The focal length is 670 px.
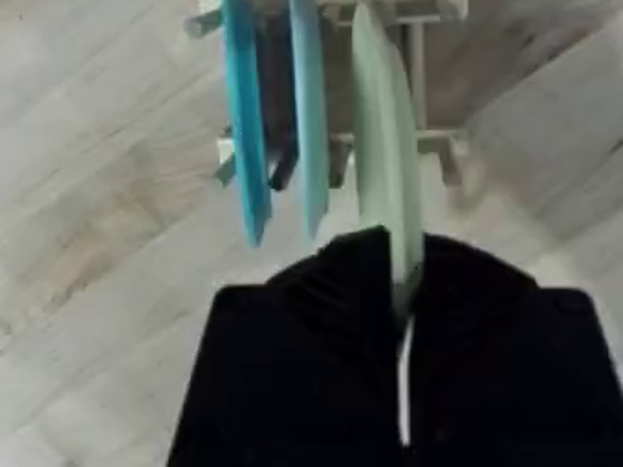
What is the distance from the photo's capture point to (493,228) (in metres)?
0.36

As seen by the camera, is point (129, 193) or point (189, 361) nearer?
point (129, 193)

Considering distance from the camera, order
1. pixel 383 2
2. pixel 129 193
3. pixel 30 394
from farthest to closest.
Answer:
pixel 30 394 > pixel 129 193 > pixel 383 2

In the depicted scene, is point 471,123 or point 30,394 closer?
point 471,123

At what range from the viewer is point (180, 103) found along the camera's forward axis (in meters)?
0.35

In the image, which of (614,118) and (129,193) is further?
(129,193)

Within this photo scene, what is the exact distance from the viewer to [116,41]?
0.34m

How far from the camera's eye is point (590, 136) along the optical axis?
0.33 meters

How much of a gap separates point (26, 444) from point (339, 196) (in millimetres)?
258

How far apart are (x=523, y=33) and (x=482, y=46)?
0.02m

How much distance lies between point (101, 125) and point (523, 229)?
23.0 cm

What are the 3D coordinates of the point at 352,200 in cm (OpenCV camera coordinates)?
(2.2, -1.8, 35.9)

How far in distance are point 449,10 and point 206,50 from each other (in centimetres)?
12.2

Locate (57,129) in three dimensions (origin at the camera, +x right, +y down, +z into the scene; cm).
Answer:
(-13.0, -5.5, 36.4)

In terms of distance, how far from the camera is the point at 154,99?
35.3 centimetres

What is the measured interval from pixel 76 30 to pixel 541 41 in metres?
0.23

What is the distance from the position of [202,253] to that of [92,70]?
4.36 inches

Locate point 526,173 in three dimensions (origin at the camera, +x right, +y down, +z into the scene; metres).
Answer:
(0.114, -0.032, 0.345)

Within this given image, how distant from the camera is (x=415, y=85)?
0.33m

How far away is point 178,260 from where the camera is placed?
0.39m

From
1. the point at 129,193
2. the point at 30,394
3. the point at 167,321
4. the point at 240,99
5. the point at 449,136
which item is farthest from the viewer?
the point at 30,394

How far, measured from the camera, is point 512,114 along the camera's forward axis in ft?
1.09

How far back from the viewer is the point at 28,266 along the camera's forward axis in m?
0.40
